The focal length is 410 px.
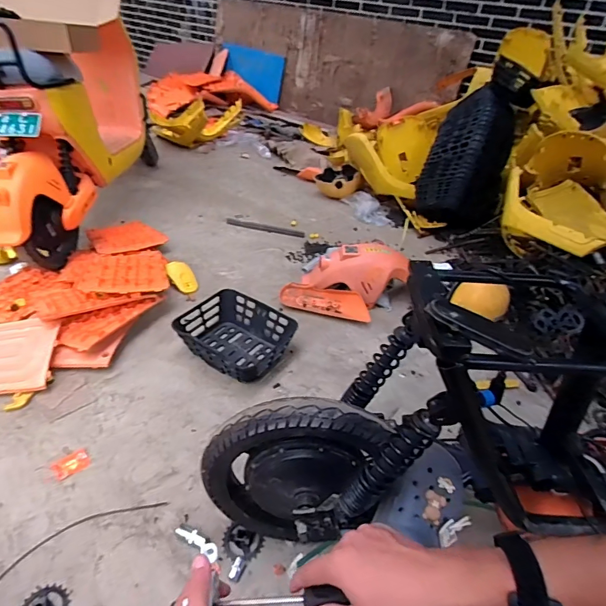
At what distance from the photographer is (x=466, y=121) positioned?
6.772 ft

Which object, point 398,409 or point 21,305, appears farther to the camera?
point 21,305

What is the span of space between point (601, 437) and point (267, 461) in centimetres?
68.8

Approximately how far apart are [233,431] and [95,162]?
58.41 inches

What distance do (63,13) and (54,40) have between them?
28.7cm

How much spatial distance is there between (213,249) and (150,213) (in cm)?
49.0

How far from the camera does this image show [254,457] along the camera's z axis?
28.98 inches

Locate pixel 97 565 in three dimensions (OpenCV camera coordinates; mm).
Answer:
(-408, 521, 824)

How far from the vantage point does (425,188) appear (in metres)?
2.129

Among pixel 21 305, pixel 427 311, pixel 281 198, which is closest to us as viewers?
pixel 427 311

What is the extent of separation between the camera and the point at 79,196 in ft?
5.195

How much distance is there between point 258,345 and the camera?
1345 mm

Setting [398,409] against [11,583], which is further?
[398,409]

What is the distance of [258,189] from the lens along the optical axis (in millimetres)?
2360

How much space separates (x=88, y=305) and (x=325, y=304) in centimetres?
80.8

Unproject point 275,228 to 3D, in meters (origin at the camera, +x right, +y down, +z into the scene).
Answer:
(-0.137, -0.373, 2.059)

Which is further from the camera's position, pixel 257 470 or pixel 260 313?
pixel 260 313

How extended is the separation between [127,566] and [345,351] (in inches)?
32.13

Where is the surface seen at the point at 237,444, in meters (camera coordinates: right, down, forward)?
(-0.109, 0.237, 0.689)

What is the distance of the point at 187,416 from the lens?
3.678 ft

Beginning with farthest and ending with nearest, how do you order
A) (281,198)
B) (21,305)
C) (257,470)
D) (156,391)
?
(281,198)
(21,305)
(156,391)
(257,470)

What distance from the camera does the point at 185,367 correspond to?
4.166 feet

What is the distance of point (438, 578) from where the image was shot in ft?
1.051
